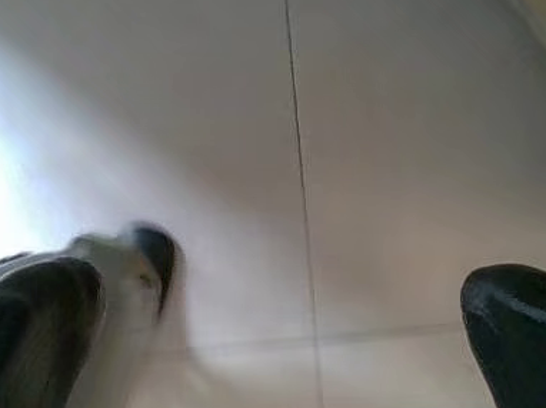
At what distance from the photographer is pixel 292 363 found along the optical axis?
64.0 cm

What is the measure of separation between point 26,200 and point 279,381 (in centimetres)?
33.9

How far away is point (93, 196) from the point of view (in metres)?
0.60

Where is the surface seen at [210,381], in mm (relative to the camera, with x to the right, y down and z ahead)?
(-70, 200, 642)

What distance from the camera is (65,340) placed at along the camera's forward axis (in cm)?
8.5

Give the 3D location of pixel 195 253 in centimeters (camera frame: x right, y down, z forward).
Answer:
(-8.4, 5.3, 61.9)

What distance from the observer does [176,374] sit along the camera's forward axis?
63.6cm

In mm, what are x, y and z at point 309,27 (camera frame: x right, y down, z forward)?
(36, -177, 594)

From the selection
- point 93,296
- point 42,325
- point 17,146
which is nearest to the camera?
point 42,325

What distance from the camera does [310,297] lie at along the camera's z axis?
630mm

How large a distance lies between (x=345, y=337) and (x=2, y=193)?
0.40 meters

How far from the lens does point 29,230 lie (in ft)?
1.97

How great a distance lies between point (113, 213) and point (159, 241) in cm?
5.7

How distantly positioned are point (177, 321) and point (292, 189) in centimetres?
19.2

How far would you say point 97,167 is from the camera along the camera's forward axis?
595 millimetres

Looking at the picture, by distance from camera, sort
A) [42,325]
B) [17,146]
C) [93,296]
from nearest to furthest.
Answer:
[42,325], [93,296], [17,146]

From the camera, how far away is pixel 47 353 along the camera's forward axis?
0.08 metres

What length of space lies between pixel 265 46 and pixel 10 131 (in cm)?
27.6

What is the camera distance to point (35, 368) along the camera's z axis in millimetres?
74

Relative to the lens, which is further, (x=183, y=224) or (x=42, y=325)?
(x=183, y=224)

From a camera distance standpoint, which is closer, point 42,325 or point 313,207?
point 42,325

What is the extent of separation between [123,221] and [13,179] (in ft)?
0.40

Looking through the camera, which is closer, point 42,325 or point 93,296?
point 42,325
